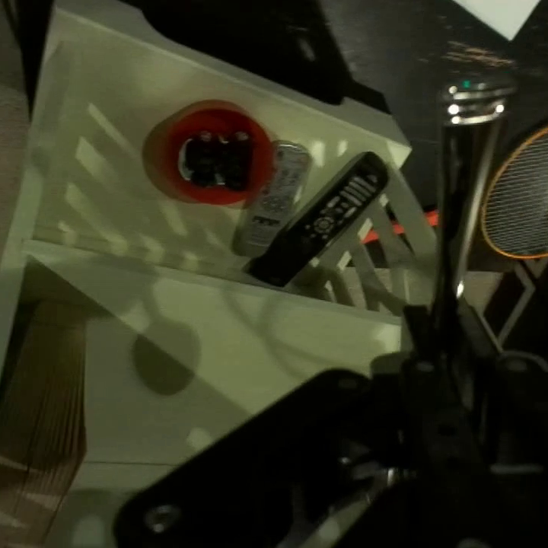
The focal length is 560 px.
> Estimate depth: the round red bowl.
62 cm
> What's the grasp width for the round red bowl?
12 cm
